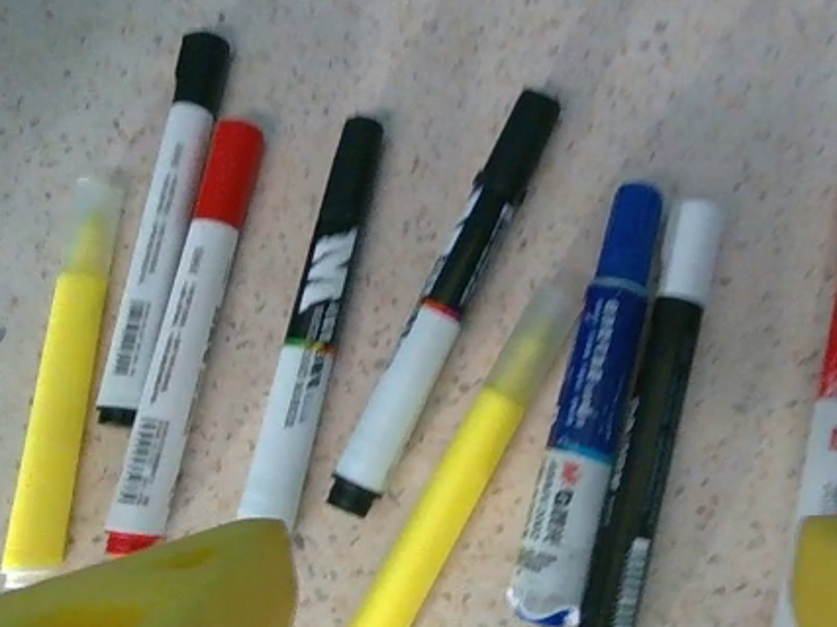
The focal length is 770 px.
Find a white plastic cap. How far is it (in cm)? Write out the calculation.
Position in the image: (698, 220)
Opposite edges: (683, 298), (700, 201)
Size in the image = sqrt((700 - 683)^2 + (298 - 201)^2) = 98 px
True size: about 3.0 cm
Distance = focal length * true size / size in the image = 770 * 3.0 / 98 = 23.6 cm
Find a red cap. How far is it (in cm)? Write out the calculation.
Position in the image: (238, 145)
Opposite edges: (217, 219), (244, 120)
Size in the image = sqrt((244 - 217)^2 + (219 - 120)^2) = 103 px
True size: about 3.6 cm
Distance = focal length * true size / size in the image = 770 * 3.6 / 103 = 26.9 cm
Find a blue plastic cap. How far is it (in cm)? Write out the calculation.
Position in the image: (634, 224)
Opposite edges: (607, 227), (657, 238)
Size in the image = sqrt((657 - 607)^2 + (238 - 227)^2) = 51 px
True size: about 1.5 cm
Distance = focal length * true size / size in the image = 770 * 1.5 / 51 = 22.6 cm
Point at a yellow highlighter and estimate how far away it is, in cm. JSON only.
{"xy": [67, 361], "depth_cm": 24.9}
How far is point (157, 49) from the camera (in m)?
0.299
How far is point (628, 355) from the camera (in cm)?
22.0
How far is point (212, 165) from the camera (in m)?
0.262
